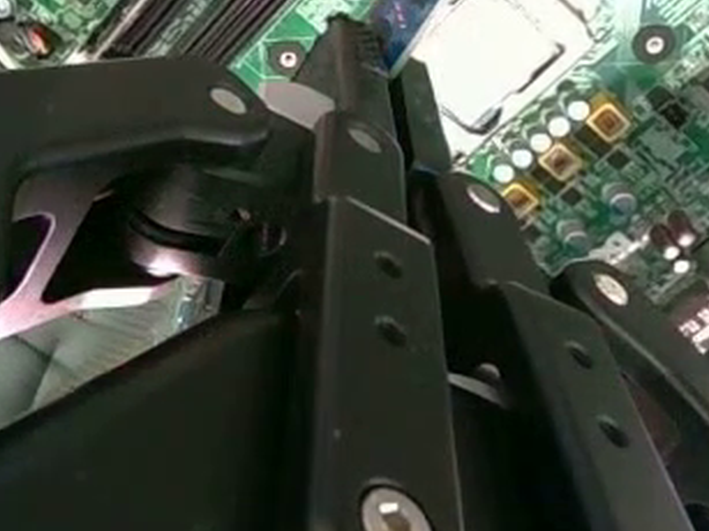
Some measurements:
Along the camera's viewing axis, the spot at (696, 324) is 320 millimetres out.
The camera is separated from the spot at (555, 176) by 284 millimetres.
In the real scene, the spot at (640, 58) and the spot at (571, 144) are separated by 32 millimetres, point to point.
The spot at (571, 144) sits 281 millimetres from the camera.
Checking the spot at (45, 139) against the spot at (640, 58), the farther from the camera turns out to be the spot at (640, 58).
